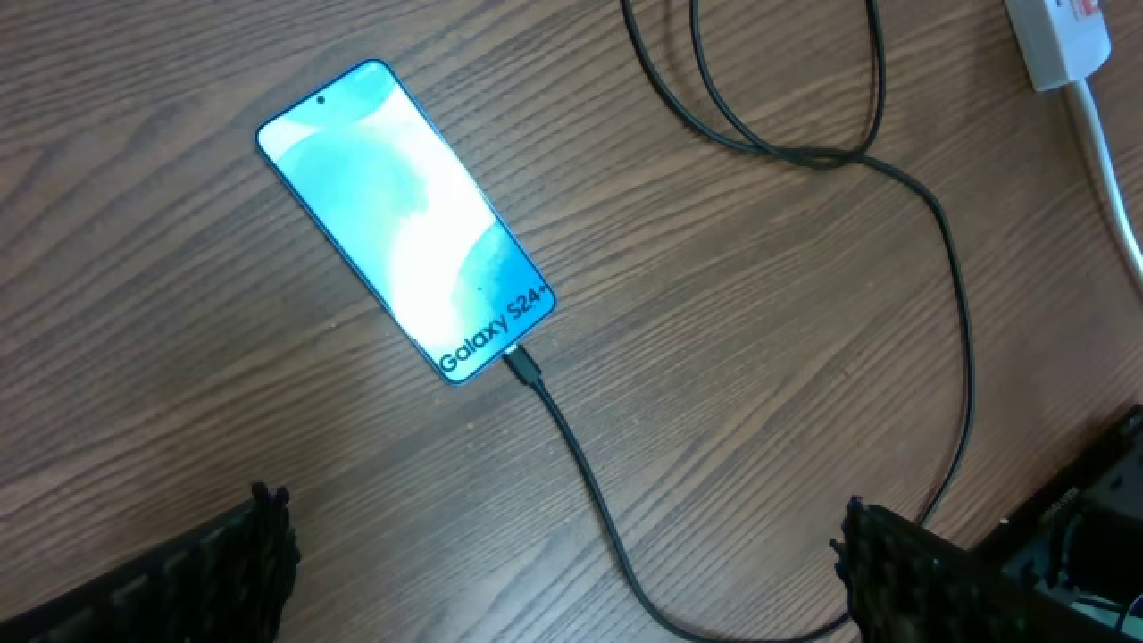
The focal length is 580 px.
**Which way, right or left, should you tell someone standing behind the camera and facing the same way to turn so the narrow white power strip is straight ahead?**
right

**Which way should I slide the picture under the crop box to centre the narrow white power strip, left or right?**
left

